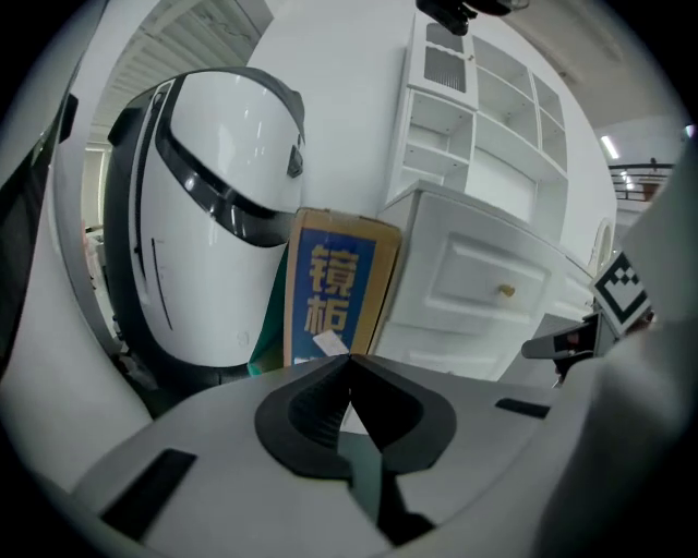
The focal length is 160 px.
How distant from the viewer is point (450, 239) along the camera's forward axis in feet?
0.718

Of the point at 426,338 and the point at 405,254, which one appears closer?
the point at 405,254

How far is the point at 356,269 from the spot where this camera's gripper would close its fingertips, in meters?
0.138

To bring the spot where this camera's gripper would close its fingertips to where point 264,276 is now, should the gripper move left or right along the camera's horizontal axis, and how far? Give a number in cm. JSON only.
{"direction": "left", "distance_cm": 21.9}

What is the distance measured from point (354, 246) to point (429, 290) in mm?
136

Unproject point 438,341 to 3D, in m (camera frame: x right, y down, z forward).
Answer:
(0.174, 0.124, 0.284)

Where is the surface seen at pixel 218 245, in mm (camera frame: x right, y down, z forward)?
(-264, -65, 282)

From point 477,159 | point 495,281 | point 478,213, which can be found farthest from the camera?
point 477,159

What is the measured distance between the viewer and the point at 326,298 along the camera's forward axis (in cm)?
24.8

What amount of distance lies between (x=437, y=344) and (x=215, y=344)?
20.32 inches

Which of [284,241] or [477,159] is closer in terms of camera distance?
[284,241]

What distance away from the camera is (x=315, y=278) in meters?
0.238

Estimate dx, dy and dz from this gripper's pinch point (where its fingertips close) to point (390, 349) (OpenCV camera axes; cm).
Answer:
(7.4, 8.5, 18.8)

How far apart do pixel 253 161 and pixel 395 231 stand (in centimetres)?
33.5

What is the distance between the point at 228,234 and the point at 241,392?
333 millimetres

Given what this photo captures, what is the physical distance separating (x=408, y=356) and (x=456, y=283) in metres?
0.171

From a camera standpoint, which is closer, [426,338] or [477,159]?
[426,338]

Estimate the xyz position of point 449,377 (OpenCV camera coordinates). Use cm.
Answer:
(5.1, 5.1, 6.9)

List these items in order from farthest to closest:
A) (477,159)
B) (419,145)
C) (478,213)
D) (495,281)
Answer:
(477,159) > (419,145) > (495,281) > (478,213)

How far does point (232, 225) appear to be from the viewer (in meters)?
0.291

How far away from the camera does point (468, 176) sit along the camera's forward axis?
0.482 m

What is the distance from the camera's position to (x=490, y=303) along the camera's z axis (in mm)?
244

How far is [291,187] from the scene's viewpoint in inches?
19.22

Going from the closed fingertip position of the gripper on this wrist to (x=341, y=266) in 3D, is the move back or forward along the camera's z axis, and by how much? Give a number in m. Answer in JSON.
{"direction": "forward", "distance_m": 0.121}

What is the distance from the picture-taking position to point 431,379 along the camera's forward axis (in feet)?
0.228

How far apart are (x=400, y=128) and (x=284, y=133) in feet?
1.338

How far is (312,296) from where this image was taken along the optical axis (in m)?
0.249
